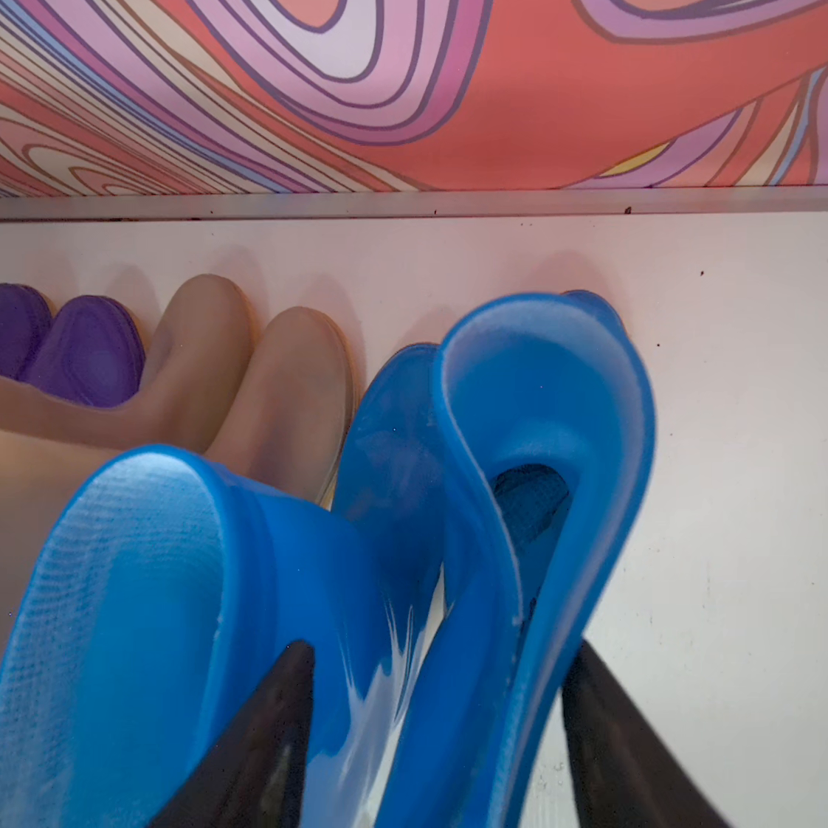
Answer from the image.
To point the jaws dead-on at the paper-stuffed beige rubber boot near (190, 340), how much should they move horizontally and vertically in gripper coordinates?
It's 7.2 in left and 1.8 in down in the gripper's frame.
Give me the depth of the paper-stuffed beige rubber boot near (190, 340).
14.2 in or so.
